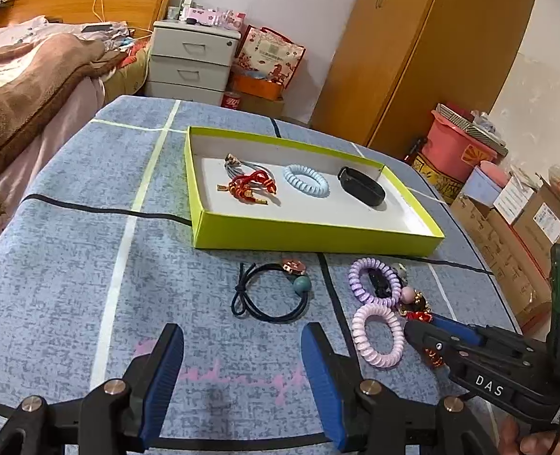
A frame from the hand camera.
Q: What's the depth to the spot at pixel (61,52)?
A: 0.538 m or so.
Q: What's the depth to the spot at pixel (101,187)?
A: 0.220 m or so.
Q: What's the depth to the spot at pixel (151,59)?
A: 1.105 m or so.
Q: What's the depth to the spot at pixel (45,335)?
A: 0.115 m or so.
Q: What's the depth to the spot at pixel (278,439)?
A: 0.125 m or so.
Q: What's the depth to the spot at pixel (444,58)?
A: 0.930 m or so.
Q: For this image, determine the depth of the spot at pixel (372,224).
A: Maybe 0.324 m.
